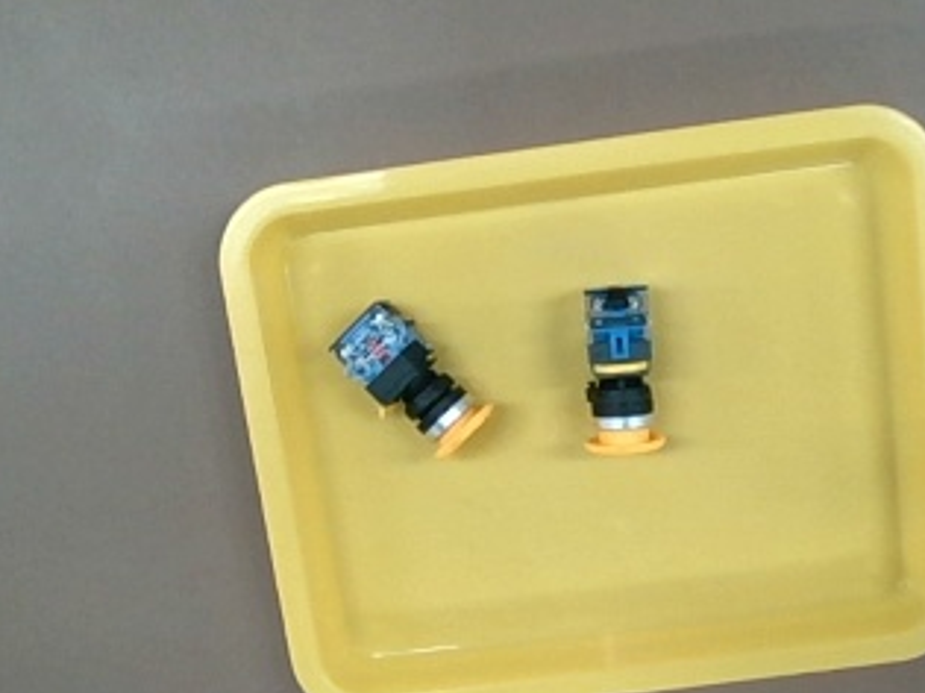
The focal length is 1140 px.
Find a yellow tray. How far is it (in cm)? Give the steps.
Pixel: (900, 612)
Edges: (572, 145), (643, 692)
Size in the image = sqrt((643 - 572)^2 + (692 - 145)^2) = 552 px
Real size: about 26.4 cm
Distance = focal length * real size / size in the image = 1140 * 26.4 / 552 = 54.5 cm
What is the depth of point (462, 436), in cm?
53.3
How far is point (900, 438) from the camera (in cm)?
55.4
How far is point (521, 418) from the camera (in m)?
0.560
